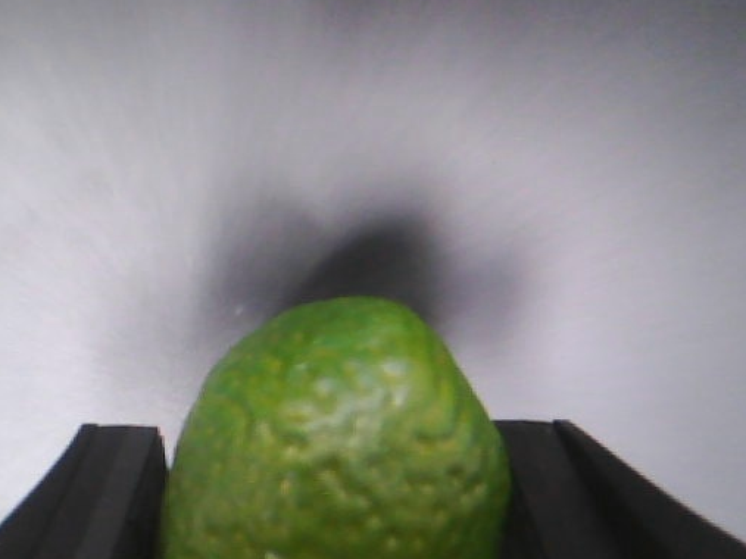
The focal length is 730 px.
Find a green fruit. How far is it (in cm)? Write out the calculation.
Pixel: (336, 497)
Edge pixels: (171, 478), (508, 478)
Apparent size = 508 - 171 = 337 px
Real size ≈ 4.6 cm
Depth = focal length * real size / apparent size = 730 * 4.6 / 337 = 10.0 cm
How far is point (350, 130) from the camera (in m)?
0.162
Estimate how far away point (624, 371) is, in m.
0.181
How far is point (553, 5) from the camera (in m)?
0.157
